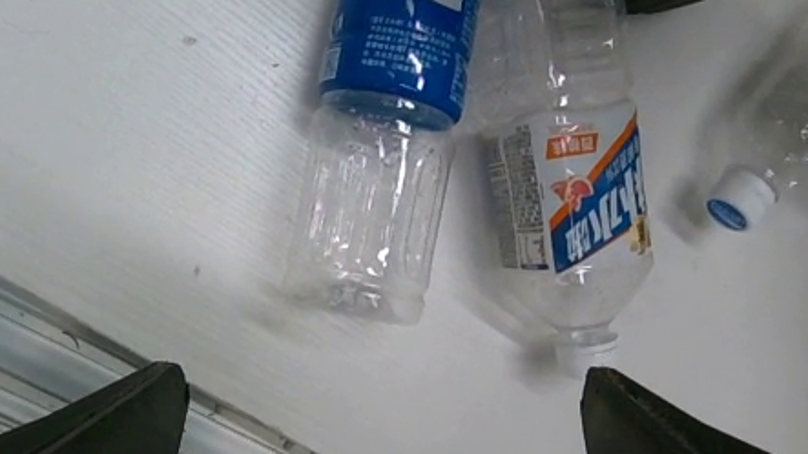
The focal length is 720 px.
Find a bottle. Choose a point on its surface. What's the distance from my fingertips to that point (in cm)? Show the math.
Where the fingertips would meet: at (379, 381), depth ~ 14.9 cm
Bottle: at (396, 57), depth ~ 29.4 cm
Forward = object depth - fingertip depth = 29.4 - 14.9 = 14.5 cm
Right of the fingertips ~ 0.2 cm
Down from the fingertips ~ -11.6 cm
Straight-line distance = sqrt(forward**2 + right**2 + down**2) = sqrt(14.5**2 + 0.2**2 + (-11.6)**2) = 18.6 cm
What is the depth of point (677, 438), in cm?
10.1
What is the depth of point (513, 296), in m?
0.38
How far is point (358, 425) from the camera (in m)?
0.36
